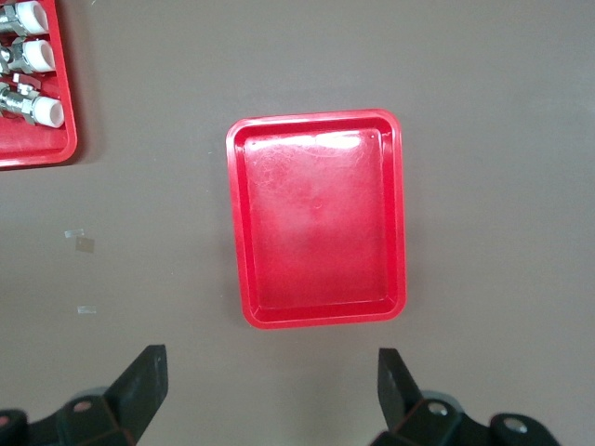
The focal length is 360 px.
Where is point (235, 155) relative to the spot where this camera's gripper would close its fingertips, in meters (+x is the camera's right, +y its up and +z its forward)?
(-0.085, 0.163, 0.376)

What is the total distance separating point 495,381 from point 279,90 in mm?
619

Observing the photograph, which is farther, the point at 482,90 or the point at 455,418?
the point at 482,90

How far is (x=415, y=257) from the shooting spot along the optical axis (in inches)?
23.44

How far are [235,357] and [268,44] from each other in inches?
20.16

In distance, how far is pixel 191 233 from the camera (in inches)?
23.06

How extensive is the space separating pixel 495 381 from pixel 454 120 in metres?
0.458

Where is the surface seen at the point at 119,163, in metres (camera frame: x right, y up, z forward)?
(-0.286, 0.096, 0.568)

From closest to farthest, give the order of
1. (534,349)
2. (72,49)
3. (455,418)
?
(455,418) → (72,49) → (534,349)

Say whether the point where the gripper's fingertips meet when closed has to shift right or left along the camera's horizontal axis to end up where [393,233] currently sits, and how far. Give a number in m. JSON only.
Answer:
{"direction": "right", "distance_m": 0.159}

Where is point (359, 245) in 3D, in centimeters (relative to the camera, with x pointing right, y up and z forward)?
(9.7, -3.5, 59.1)

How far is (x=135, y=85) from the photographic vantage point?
0.550 m

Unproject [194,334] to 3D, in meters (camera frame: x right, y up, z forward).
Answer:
(-0.179, -0.188, 0.611)

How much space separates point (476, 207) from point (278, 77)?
14.93 inches

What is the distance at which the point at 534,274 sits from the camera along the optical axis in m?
0.602

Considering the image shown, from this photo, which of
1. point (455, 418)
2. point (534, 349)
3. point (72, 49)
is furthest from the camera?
point (534, 349)

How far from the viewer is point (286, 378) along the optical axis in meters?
0.624

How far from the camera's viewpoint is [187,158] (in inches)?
22.36

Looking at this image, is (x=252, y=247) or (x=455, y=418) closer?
(x=455, y=418)

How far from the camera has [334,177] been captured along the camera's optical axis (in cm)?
57.4

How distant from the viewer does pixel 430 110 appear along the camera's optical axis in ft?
1.843

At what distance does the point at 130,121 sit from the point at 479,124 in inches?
21.59

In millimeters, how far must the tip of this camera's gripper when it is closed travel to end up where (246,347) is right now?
483

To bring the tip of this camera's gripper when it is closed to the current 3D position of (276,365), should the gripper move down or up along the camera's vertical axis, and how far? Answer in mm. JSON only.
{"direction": "down", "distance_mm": 185}

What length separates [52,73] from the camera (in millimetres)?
535

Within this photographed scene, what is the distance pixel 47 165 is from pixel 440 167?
626 millimetres
